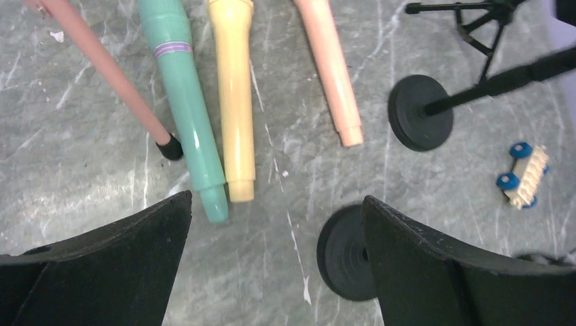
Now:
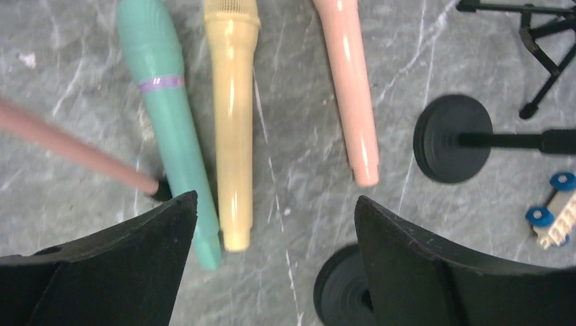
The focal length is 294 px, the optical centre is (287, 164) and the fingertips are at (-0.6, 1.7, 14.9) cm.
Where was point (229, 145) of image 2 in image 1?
[233, 103]
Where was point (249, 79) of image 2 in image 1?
[246, 52]
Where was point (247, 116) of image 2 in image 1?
[246, 82]
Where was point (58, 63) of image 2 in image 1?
[82, 39]
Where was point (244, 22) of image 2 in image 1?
[241, 1]
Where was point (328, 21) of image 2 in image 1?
[307, 13]
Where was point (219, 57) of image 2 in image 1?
[221, 31]
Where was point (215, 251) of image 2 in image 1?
[222, 201]
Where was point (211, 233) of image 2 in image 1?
[218, 182]
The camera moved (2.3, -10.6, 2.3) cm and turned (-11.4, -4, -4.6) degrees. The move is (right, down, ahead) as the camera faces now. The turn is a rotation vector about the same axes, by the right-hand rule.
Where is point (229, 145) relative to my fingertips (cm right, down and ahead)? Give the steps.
Same point in image 1: (233, 103)
Lens distortion: small
Without the rotation = (233, 103) rotated by (11.4, 4, 4.6) degrees = (259, 36)
Parallax in y = 36 - 145 = -109 px
Pixels from centre = 36 - 164 = -128 px
Depth = (focal length × move down - pixels from centre × move ahead) / parallax = (294 × (-10.6) - (-128) × 2.3) / (-109) = (-3116.4 - (-294.4)) / (-109) = -2822 / (-109) = 25.9 cm
Right of the camera = (x - centre x) × depth / focal length = (229 - 287) × 25.9 / 294 = -5.1 cm
Down from the camera = (y - centre y) × depth / focal length = (145 - 164) × 25.9 / 294 = -1.7 cm
Offset = (right, down, depth) - fingertips = (-5.1, -1.7, 25.9) - (-0.6, 1.7, 14.9) = (-4.5, -3.4, 11.0) cm
Would closing now pinch that exact spot? no
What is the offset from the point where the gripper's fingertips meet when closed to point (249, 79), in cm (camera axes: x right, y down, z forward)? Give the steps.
Same point in image 1: (246, 52)
Lens distortion: small
Without the rotation = (246, 52) rotated by (11.4, 4, 4.6) degrees = (276, -23)
Parallax in y = -23 - 79 = -102 px
Pixels from centre = -23 - 164 = -187 px
Depth = (focal length × move down - pixels from centre × move ahead) / parallax = (294 × (-10.6) - (-187) × 2.3) / (-102) = (-3116.4 - (-430.1)) / (-102) = -2686.3 / (-102) = 26.3 cm
Right of the camera = (x - centre x) × depth / focal length = (249 - 287) × 26.3 / 294 = -3.4 cm
Down from the camera = (y - centre y) × depth / focal length = (79 - 164) × 26.3 / 294 = -7.6 cm
Offset = (right, down, depth) - fingertips = (-3.4, -7.6, 26.3) - (-0.6, 1.7, 14.9) = (-2.8, -9.3, 11.4) cm
Would closing now pinch that exact spot? no
